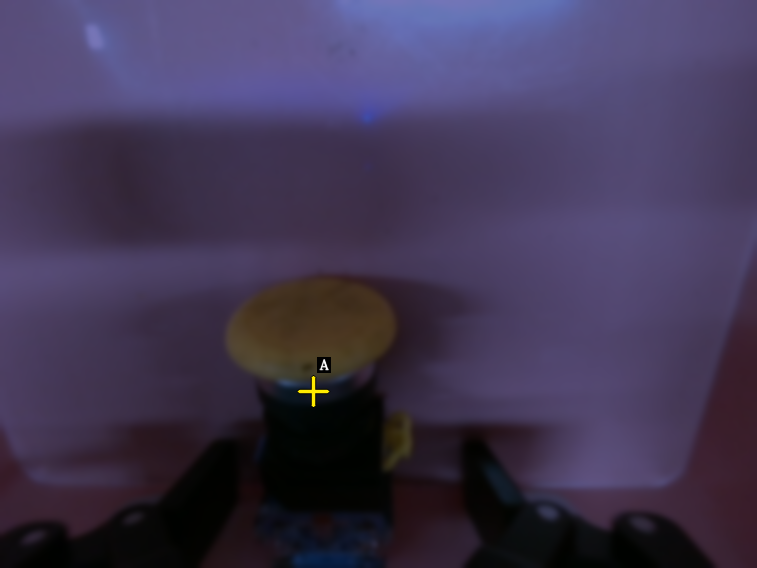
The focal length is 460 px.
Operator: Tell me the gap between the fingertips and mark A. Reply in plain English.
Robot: The Euclidean distance from the gripper fingertips to mark A is 6.9 cm.
